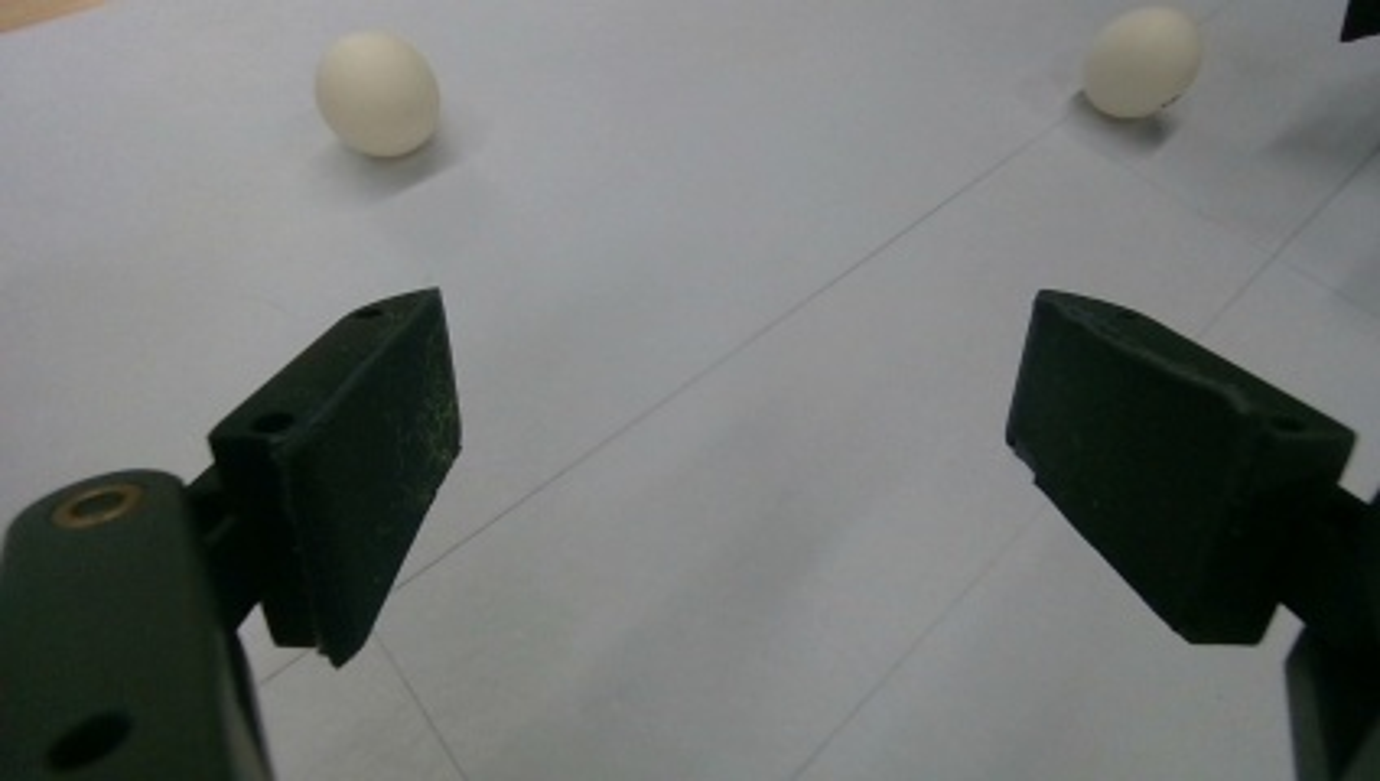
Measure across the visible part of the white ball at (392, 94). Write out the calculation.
Actual size ≈ 3.8 cm
Edge pixels: (317, 94), (437, 94)
Apparent size = 437 - 317 = 120 px
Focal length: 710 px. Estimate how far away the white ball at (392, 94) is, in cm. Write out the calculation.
Depth = focal length × actual size / apparent size = 710 × 3.8 / 120 = 22.5 cm
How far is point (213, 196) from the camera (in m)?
0.236
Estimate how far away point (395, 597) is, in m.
0.167
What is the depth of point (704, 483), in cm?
18.9
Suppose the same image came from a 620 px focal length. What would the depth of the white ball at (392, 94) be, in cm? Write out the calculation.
Depth = focal length × actual size / apparent size = 620 × 3.8 / 120 = 19.6 cm
